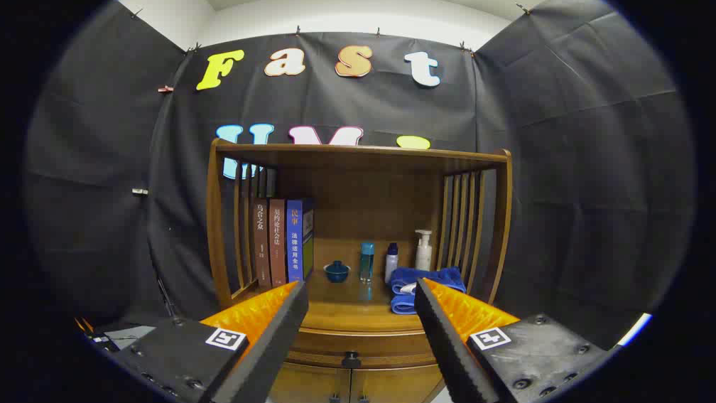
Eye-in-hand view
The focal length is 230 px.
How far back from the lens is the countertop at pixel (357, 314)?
Around 0.448 m
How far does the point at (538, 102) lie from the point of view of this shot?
Around 0.716 m
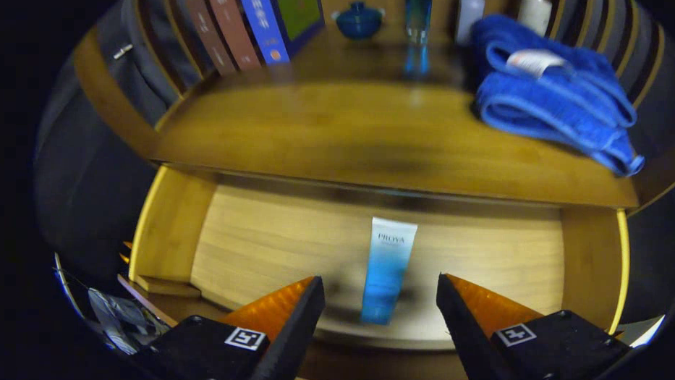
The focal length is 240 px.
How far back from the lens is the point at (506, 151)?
Around 0.139 m
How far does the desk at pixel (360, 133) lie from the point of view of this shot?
Around 0.174 m
